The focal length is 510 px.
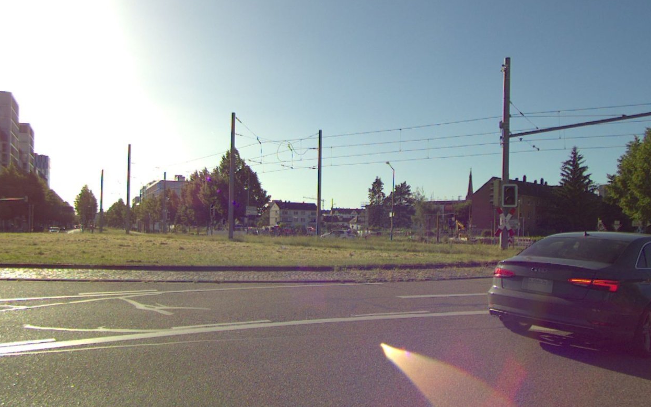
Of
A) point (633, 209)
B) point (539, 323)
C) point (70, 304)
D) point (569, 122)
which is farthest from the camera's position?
point (633, 209)

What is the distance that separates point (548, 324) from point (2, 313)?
682 cm

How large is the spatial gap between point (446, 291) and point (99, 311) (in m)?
6.92

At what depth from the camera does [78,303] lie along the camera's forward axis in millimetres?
7476

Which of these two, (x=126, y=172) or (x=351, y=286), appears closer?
(x=351, y=286)

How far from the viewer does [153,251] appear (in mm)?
16134

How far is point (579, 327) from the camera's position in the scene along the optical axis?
5831mm

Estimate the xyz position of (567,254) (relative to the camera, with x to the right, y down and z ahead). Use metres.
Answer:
(2.68, 0.56, 6.16)

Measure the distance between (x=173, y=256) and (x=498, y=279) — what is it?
10.0 metres

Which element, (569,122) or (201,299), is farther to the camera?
(569,122)

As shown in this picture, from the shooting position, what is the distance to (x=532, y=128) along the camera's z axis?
23.8 meters

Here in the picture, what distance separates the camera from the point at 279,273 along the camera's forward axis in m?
12.4

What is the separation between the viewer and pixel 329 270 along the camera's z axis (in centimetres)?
1316

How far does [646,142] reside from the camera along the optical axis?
48.2 m

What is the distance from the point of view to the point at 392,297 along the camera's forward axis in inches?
384

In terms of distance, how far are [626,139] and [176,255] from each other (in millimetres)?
48380

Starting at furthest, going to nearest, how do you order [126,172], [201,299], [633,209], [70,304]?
[633,209]
[126,172]
[201,299]
[70,304]

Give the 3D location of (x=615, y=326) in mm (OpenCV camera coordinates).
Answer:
(3123, 1296, 6003)

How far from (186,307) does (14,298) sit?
303 cm

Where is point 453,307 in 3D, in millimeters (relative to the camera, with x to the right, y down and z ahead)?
(2114, 1691, 8920)

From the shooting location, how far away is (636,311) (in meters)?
6.34

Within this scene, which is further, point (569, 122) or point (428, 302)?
point (569, 122)

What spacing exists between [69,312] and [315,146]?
115 feet
